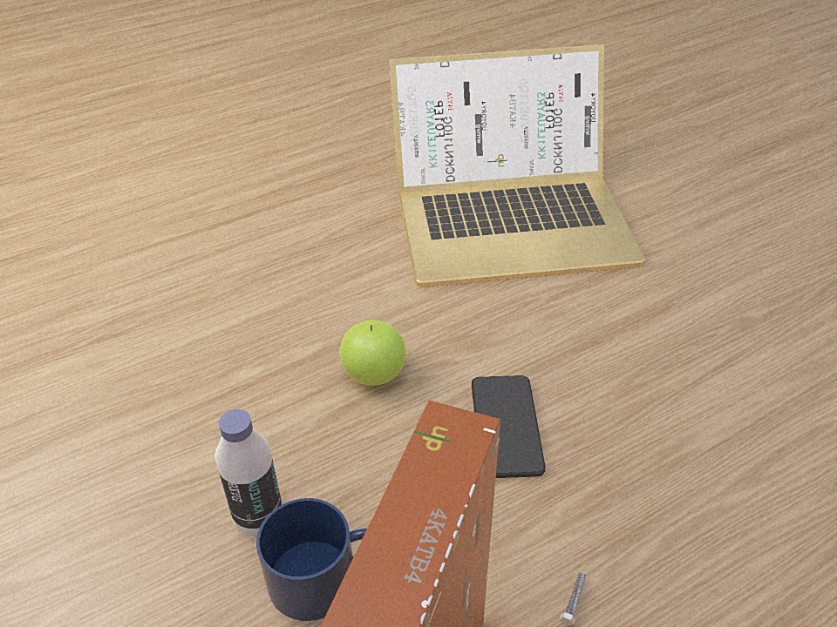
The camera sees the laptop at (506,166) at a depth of 1.31 meters.
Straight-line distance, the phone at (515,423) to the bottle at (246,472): 0.33 meters.
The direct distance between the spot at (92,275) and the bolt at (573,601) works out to 0.80 meters.
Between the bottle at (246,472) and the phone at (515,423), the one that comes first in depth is the bottle.
